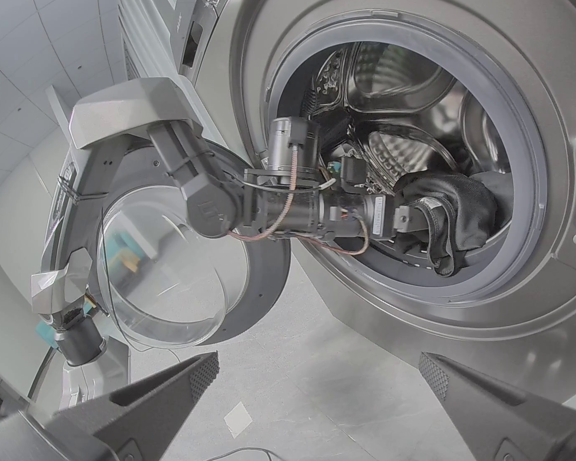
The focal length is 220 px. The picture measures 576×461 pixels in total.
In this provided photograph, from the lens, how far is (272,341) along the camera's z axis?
726 millimetres

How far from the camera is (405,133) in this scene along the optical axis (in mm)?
401

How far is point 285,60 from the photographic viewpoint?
0.568 ft

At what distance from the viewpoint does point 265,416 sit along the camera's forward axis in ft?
1.604

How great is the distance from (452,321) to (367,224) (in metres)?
0.174

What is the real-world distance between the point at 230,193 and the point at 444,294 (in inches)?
10.28

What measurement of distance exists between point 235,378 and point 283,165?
2.509ft

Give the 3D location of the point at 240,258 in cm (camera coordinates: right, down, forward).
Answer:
(-8.9, 5.1, 39.3)

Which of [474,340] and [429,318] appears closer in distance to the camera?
[474,340]

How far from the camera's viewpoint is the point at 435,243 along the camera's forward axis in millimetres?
217

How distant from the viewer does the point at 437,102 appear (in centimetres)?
29.7

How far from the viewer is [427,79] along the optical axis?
289mm

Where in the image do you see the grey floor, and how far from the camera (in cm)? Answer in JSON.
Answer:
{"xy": [347, 401], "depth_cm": 42.5}

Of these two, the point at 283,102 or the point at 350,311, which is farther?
the point at 350,311

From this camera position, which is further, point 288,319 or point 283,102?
point 288,319

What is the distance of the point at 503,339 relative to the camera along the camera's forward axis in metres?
0.145

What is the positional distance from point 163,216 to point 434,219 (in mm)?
401

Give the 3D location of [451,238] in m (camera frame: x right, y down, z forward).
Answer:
(0.194, 0.007, 0.213)
